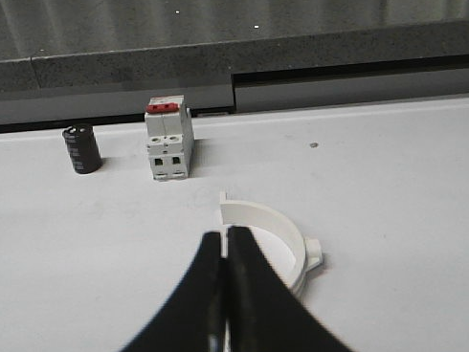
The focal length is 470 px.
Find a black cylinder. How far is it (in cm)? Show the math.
Position in the image: (82, 147)
Edge pixels: (75, 124), (91, 171)
Size in the image = sqrt((91 - 75)^2 + (171 - 124)^2) = 50 px
True size: about 5.2 cm
Distance from the camera = focal length * true size / size in the image = 470 * 5.2 / 50 = 48.9 cm
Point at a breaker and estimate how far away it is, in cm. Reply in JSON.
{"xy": [167, 114], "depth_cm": 45.8}
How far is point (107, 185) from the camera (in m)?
0.478
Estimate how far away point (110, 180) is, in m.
0.484
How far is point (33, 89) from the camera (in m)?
0.566
